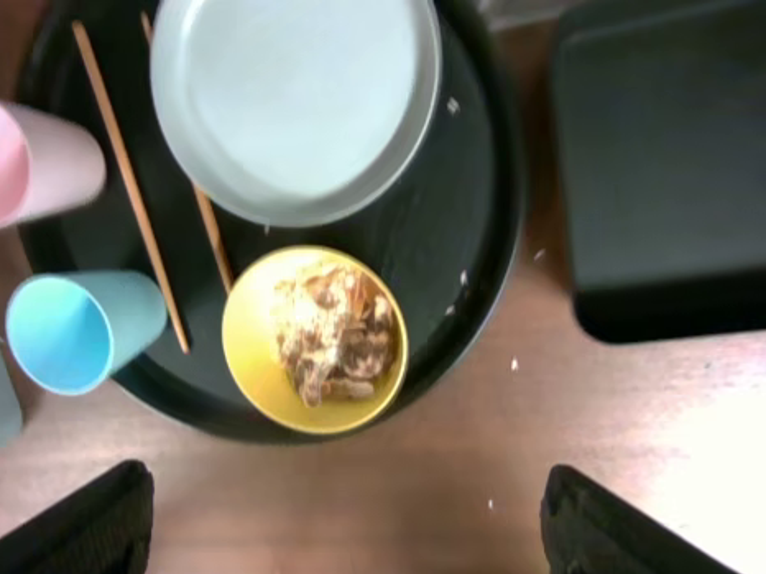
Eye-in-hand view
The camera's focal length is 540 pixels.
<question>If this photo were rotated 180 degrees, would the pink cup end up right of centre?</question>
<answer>Yes</answer>
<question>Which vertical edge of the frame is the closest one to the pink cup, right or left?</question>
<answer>Left</answer>
